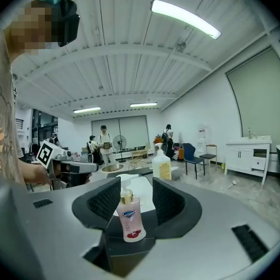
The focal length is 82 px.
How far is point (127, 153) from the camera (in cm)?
494.7
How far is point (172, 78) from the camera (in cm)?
227.5
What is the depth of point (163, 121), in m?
5.16
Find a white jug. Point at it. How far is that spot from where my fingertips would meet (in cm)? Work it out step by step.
Where the fingertips would meet: at (130, 176), depth ≈ 10.7 cm
White jug: at (160, 166), depth ≈ 43.4 cm
Ahead = object depth − fingertip depth = 43.4 − 10.7 = 32.7 cm
Right of the fingertips ≈ 14.8 cm
Down from the fingertips ≈ 10.6 cm
Total distance = √(ahead² + right² + down²) = √(32.7² + 14.8² + 10.6²) = 37.4 cm
